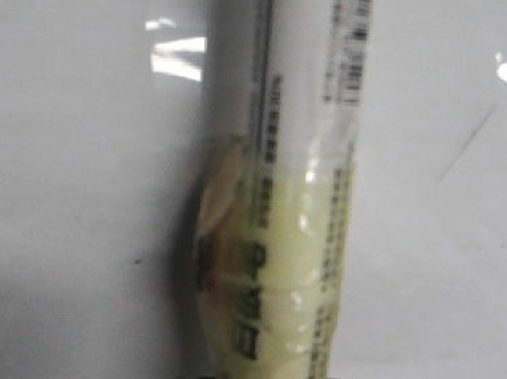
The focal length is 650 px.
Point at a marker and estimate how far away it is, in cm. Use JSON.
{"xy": [271, 232], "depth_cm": 9.1}
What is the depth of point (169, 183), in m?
0.12
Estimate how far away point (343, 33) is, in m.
0.09
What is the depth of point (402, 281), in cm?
13.5
